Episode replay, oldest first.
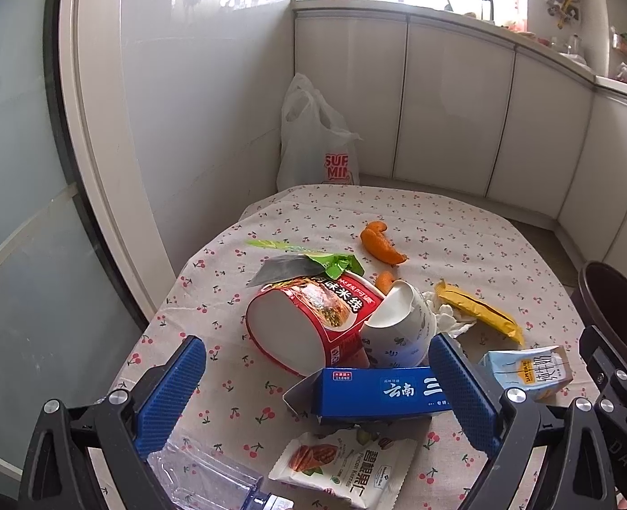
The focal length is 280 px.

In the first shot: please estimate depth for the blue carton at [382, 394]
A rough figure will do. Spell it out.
seven inches
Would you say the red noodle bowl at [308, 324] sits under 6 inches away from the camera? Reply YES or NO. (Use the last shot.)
NO
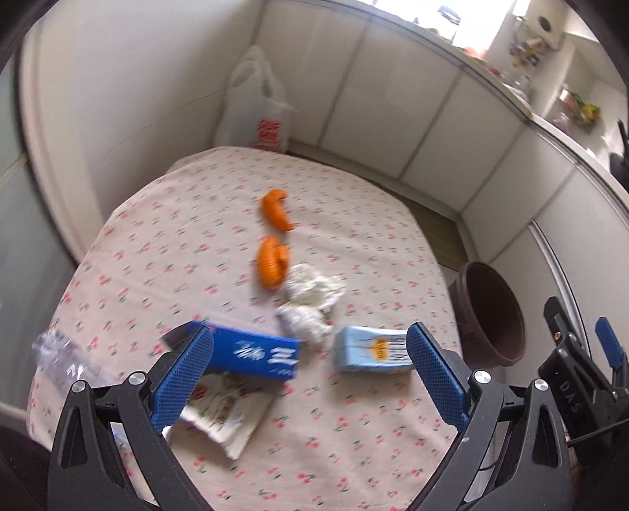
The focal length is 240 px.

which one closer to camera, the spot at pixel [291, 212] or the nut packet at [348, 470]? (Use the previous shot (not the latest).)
the nut packet at [348, 470]
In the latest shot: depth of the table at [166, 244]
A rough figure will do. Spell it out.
twelve inches
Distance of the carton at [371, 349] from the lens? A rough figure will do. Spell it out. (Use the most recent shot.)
ten inches
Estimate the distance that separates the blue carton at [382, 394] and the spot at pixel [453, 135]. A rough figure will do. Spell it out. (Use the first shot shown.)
thirty-nine inches
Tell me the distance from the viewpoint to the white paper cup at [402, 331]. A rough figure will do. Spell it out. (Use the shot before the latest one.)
eight inches
